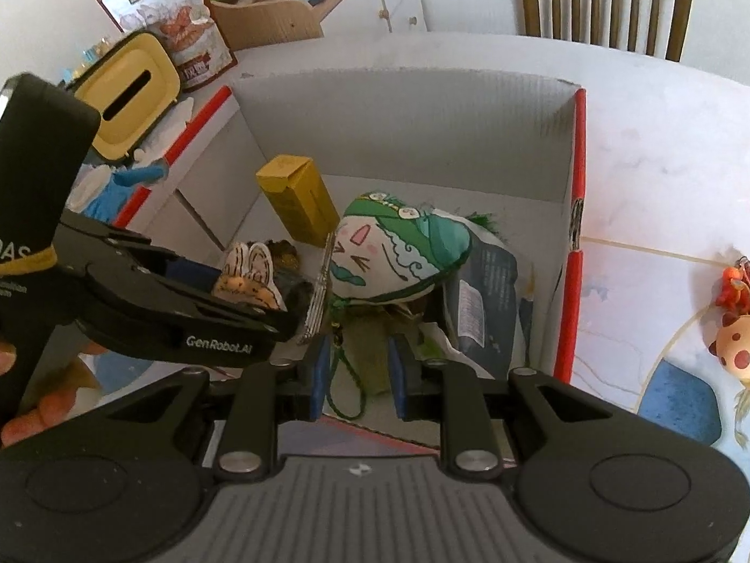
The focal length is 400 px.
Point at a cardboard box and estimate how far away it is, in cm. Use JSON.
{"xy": [289, 180], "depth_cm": 26.9}
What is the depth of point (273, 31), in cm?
59.2
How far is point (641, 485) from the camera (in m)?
0.04
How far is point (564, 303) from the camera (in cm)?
14.1
